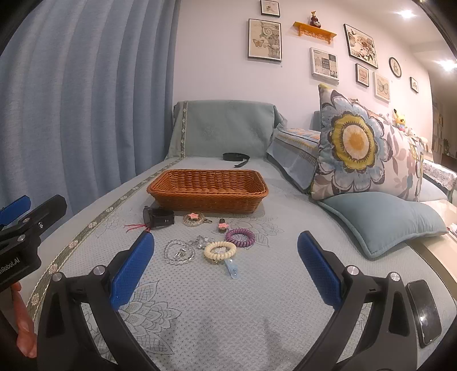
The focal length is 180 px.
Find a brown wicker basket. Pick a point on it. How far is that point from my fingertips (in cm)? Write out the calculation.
Where the fingertips would meet: at (229, 233), depth ≈ 12.9 cm
Brown wicker basket: at (184, 184), depth ≈ 55.0 cm
Forward = object depth - fingertip depth = 55.0 - 12.9 = 42.1 cm
Right of the fingertips ≈ -13.7 cm
Down from the fingertips ≈ -3.8 cm
Straight-line distance = sqrt(forward^2 + right^2 + down^2) = sqrt(42.1^2 + (-13.7)^2 + (-3.8)^2) = 44.4 cm
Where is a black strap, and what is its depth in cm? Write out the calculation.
Pixel: (230, 156)
Edges: (224, 160), (248, 160)
Size in the image = 248 - 224 = 24 px
Actual size ≈ 16.9 cm
Distance from the camera = focal length * actual size / size in the image = 180 * 16.9 / 24 = 126.7 cm
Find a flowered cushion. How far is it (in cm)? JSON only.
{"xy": [364, 153], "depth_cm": 40.9}
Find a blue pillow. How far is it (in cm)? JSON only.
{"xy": [367, 211], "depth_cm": 33.5}
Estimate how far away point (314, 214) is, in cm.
44.7
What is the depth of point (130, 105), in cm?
74.2
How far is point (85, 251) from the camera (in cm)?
24.3
